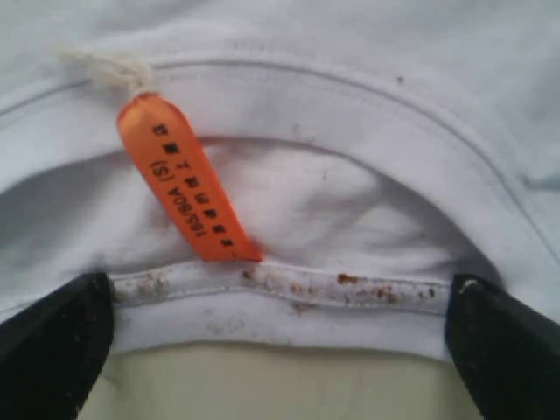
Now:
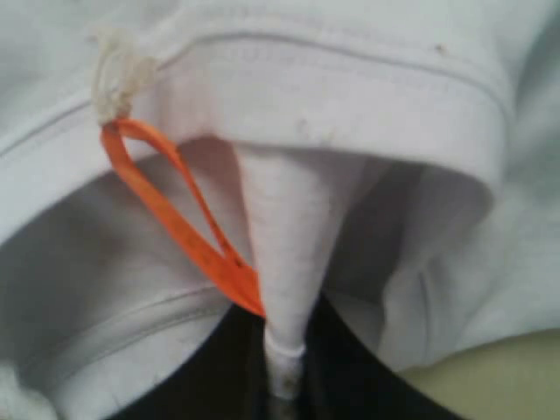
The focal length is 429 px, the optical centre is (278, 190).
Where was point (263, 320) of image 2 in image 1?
on the gripper
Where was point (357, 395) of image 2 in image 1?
on the gripper
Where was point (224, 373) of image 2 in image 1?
on the gripper
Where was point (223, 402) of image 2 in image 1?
on the gripper
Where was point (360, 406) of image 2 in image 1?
on the gripper
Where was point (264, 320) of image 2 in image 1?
on the gripper
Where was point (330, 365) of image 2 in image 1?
on the gripper
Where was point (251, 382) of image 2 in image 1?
on the gripper
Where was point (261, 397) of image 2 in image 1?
on the gripper
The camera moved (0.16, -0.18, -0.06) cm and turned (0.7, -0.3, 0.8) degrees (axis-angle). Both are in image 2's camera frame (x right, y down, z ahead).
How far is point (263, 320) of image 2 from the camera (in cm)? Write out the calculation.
Match in image 1: it moves with the camera, so can't triangulate
Estimated depth ≈ 8.9 cm
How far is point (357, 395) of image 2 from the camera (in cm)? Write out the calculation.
Match in image 1: it moves with the camera, so can't triangulate
Estimated depth ≈ 6.4 cm
